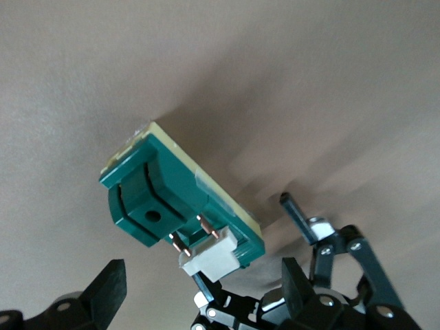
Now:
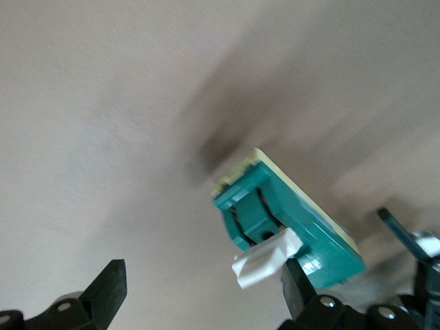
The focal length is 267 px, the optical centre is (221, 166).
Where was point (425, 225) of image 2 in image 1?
[324, 210]
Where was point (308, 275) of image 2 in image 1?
[206, 259]
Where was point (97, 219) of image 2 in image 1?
out of view
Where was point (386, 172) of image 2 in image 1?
[288, 156]
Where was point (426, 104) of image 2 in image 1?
[324, 87]
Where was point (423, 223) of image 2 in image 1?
[321, 208]
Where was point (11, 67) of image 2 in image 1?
out of view
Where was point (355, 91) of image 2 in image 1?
[255, 66]
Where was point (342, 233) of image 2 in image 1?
[244, 216]
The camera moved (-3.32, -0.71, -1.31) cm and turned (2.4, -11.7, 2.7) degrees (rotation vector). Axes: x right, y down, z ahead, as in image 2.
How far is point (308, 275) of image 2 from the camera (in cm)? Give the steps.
In image 1: (206, 259)
Lens distortion: small
Corrected for the turn = (206, 259) rotated by (-2.4, 11.7, -2.7) degrees = (266, 272)
Disparity in x = 266 - 308 = -42 px
Pixels from centre = 266 - 221 = 45 px
Depth = (focal length × move right - pixels from centre × move ahead) / disparity = (267 × (-3.32) - 45 × (-1.31)) / (-42) = (-886.44 - (-58.95)) / (-42) = -827.49 / (-42) = 19.7 cm
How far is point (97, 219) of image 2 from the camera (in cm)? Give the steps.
In image 1: out of view, so can't triangulate
Depth by eye ≈ 21.9 cm
